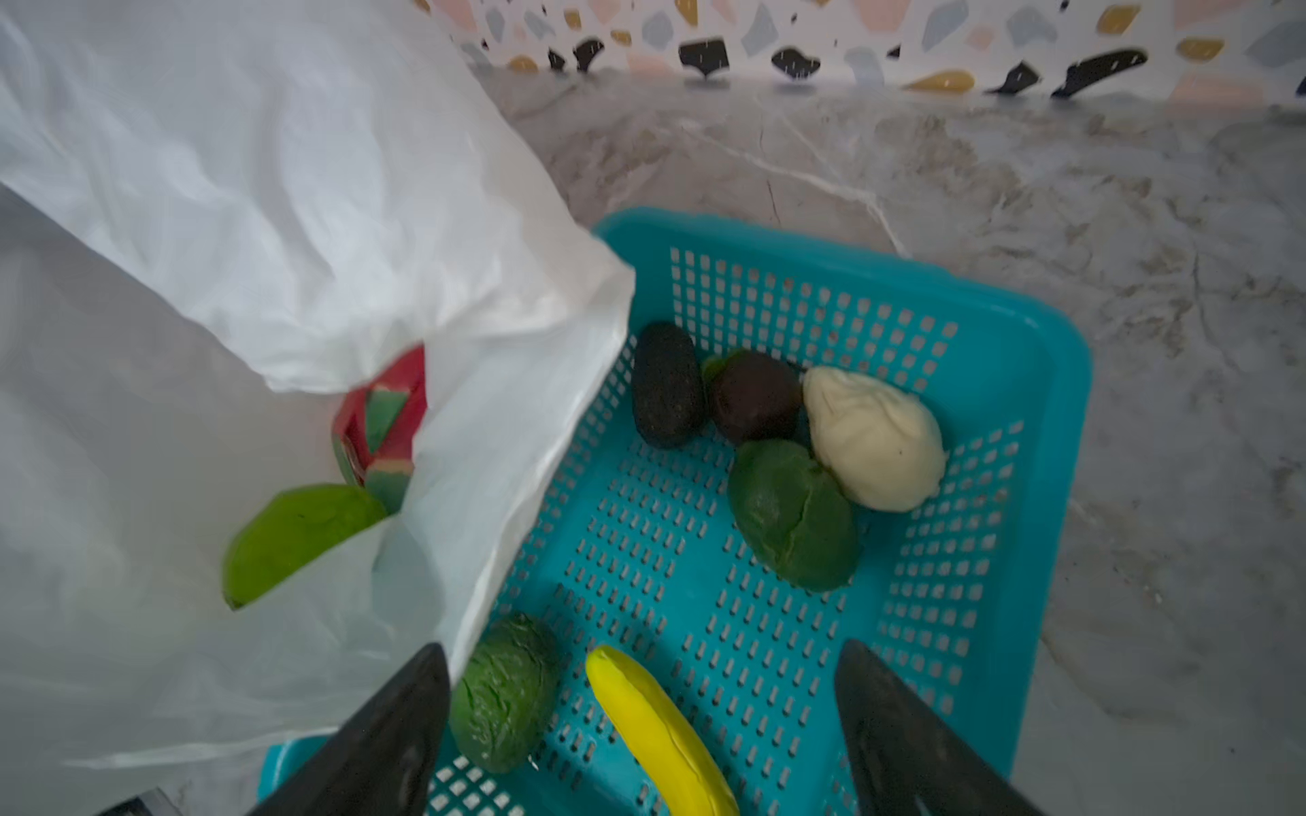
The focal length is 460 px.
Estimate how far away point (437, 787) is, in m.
0.241
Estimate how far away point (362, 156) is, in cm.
10.3
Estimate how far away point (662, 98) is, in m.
0.496
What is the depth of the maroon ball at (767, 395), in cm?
28.1
